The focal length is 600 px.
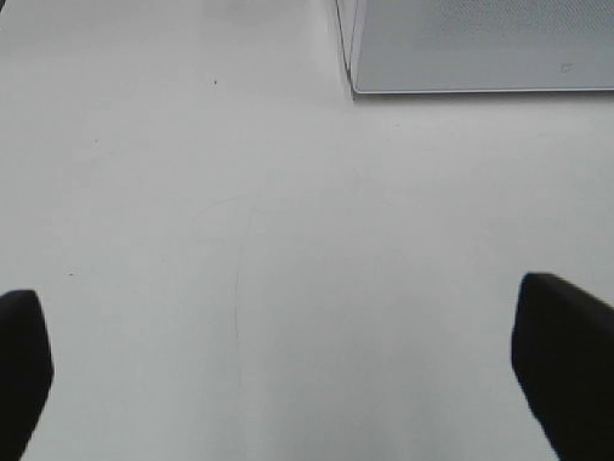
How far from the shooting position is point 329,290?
418 mm

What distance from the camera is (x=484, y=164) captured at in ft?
1.626

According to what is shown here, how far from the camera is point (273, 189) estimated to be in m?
0.471

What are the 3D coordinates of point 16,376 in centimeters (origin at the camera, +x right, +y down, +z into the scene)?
(-5.2, 2.6, 10.7)

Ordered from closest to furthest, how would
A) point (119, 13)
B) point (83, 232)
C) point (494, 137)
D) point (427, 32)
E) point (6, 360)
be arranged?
point (6, 360) < point (83, 232) < point (427, 32) < point (494, 137) < point (119, 13)

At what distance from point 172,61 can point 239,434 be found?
36.2 cm

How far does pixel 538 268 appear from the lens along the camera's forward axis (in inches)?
17.17

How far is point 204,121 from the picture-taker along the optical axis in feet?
1.691

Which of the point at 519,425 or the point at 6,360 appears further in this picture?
the point at 519,425

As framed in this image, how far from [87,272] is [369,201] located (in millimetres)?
215

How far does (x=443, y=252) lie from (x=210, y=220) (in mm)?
174

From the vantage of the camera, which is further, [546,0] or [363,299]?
[546,0]

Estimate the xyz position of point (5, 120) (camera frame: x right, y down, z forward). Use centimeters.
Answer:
(-26.0, -9.5, 50.8)

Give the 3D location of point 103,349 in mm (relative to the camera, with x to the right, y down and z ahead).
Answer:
(-130, 77, 384)

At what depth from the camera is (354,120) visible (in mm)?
523

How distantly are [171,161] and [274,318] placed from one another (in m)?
0.167

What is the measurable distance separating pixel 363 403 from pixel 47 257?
24.1 centimetres

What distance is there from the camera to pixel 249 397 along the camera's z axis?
36.9cm

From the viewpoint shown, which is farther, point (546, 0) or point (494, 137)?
point (494, 137)

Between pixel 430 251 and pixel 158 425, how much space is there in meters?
0.220

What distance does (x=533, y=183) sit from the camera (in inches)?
19.08

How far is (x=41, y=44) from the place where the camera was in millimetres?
574

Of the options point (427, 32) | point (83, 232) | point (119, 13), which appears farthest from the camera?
point (119, 13)
